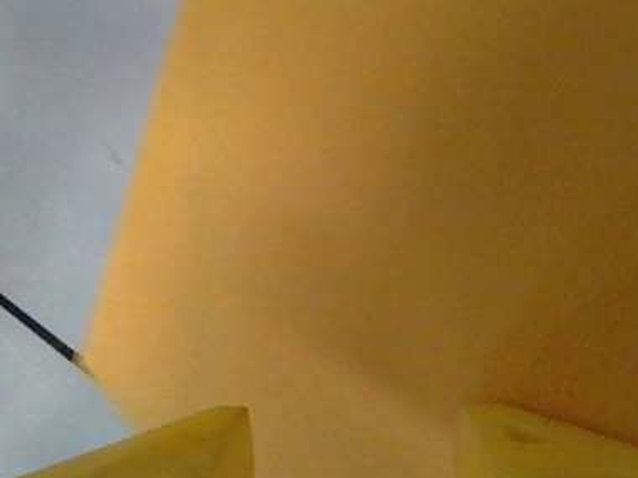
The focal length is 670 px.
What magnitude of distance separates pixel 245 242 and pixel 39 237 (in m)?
0.078

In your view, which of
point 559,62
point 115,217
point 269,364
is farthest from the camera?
point 115,217

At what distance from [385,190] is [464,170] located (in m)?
0.014

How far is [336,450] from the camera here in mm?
116

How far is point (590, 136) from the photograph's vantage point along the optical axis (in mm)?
78

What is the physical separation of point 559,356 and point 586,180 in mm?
23

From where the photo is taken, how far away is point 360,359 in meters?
0.108

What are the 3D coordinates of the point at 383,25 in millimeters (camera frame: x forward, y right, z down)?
(94, 9, -31)

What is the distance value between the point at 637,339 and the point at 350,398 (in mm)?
48

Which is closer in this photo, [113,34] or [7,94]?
[113,34]

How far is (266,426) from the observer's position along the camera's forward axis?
127 millimetres

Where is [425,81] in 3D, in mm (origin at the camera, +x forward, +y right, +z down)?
(91, 15, -22)

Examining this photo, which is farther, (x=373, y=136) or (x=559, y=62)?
(x=373, y=136)

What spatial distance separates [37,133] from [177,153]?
0.181 ft

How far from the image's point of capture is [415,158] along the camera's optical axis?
9.4cm

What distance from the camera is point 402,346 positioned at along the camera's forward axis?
102mm

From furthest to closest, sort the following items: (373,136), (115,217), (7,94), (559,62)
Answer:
(7,94) → (115,217) → (373,136) → (559,62)

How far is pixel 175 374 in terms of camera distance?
14.3 centimetres

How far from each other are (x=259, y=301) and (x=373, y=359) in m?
0.026

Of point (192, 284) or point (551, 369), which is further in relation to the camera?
point (192, 284)

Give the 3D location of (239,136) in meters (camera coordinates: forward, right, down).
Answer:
(0.117, -0.014, -0.018)

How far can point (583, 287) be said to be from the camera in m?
0.082

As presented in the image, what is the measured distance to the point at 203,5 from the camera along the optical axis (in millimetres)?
117
